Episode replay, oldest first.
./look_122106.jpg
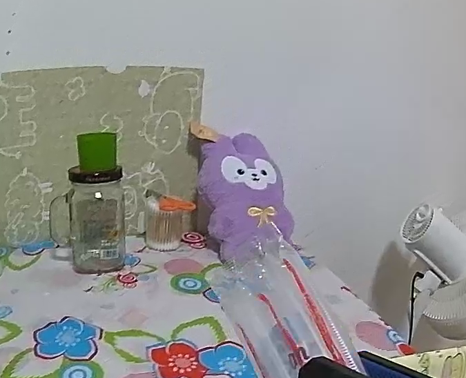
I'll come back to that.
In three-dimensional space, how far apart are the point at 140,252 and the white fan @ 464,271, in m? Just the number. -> 0.624
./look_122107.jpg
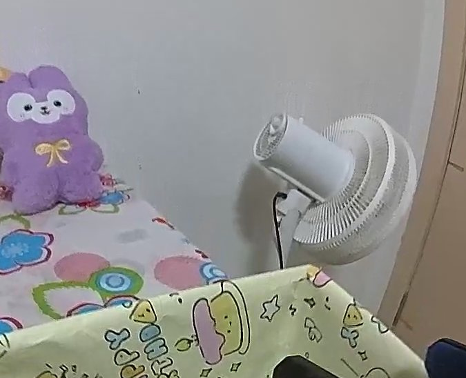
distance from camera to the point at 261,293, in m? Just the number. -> 0.213
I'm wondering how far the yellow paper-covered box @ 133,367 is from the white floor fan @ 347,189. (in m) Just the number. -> 0.586
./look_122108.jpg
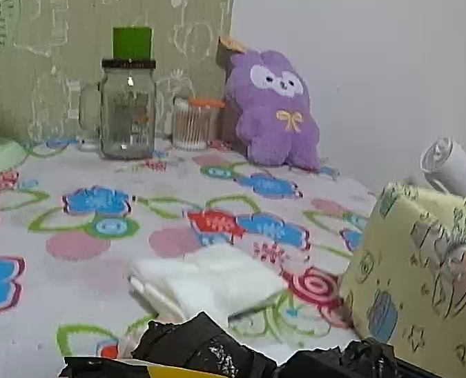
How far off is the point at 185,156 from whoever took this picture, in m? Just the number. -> 0.625
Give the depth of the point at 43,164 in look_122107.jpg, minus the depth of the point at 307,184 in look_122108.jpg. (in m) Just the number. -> -0.094
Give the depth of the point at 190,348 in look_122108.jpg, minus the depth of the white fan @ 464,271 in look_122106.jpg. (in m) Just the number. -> -0.616
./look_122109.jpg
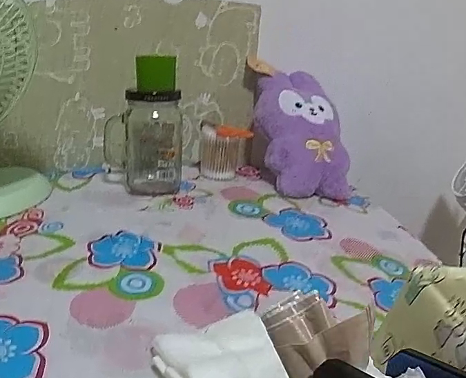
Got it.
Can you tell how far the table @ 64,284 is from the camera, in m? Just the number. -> 0.345
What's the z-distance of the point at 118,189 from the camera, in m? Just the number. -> 0.585
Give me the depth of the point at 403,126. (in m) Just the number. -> 0.806
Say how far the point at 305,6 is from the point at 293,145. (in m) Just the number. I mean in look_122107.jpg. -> 0.339
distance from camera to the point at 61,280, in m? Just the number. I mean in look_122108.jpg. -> 0.276
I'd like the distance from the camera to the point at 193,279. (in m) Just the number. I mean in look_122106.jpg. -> 0.556
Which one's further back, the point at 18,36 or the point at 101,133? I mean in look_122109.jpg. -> point at 101,133
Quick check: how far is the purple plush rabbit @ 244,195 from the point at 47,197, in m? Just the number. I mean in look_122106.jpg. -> 0.306
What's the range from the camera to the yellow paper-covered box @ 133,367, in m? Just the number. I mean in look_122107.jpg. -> 0.179
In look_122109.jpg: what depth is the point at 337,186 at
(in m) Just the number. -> 0.624
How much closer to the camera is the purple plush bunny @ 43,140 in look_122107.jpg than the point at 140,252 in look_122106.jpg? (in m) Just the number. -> 0.140
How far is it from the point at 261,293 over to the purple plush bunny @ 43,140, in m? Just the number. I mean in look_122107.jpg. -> 0.388
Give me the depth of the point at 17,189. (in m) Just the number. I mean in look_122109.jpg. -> 0.507
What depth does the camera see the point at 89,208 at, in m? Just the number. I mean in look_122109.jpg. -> 0.510
